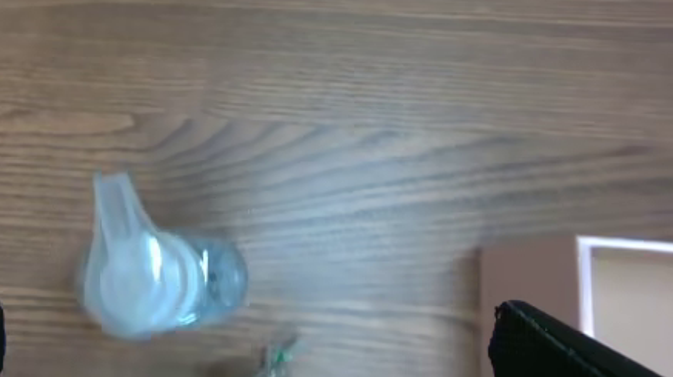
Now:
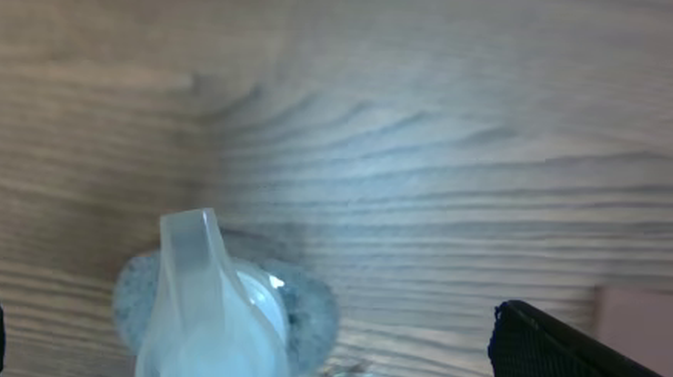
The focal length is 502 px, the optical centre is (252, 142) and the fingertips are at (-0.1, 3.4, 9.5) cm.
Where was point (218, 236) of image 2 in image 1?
[131, 192]
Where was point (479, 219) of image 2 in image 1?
[376, 205]
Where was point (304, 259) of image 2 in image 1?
[237, 254]
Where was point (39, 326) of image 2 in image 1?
[22, 339]
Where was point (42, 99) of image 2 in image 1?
[10, 147]
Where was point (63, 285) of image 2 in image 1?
[39, 300]
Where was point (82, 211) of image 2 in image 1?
[50, 235]
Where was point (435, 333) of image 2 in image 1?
[351, 303]
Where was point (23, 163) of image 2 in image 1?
out of view
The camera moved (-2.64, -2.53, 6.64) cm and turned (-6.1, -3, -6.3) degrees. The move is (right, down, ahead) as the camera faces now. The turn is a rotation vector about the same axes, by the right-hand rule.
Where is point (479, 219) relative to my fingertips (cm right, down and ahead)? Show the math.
In image 1: (376, 205)
Lens distortion: small
With the camera's turn undone = (376, 205) rotated by (6.1, 3, 6.3) degrees = (398, 167)
Disparity in x = 398 - 479 = -81 px
Pixels from centre = 398 - 252 = 146 px
Depth = (focal length * move right - pixels from centre * move ahead) / disparity = (502 * (-2.64) - 146 * 6.64) / (-81) = (-1325.28 - 969.44) / (-81) = -2294.72 / (-81) = 28.3 cm
Right of the camera ≈ 13.0 cm
Down from the camera ≈ 4.4 cm
Offset = (right, down, depth) - fingertips = (13.0, 4.4, 28.3) - (-0.1, 3.4, 9.5) = (13.1, 1.0, 18.8) cm
Between the fingers? no
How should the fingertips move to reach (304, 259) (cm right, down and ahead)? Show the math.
In image 1: (237, 254)
Lens distortion: small
With the camera's turn undone = (237, 254) rotated by (6.1, 3, 6.3) degrees = (254, 198)
Disparity in y = 198 - 259 = -61 px
Pixels from centre = 198 - 142 = 56 px
Depth = (focal length * move down - pixels from centre * move ahead) / disparity = (502 * (-2.53) - 56 * 6.64) / (-61) = (-1270.06 - 371.84) / (-61) = -1641.9 / (-61) = 26.9 cm
Right of the camera = (x - centre x) * depth / focal length = (304 - 252) * 26.9 / 502 = 2.8 cm
Down from the camera = (y - centre y) * depth / focal length = (259 - 142) * 26.9 / 502 = 6.3 cm
Offset = (right, down, depth) - fingertips = (2.8, 6.3, 26.9) - (-0.1, 3.4, 9.5) = (2.9, 2.9, 17.4) cm
Between the fingers? no
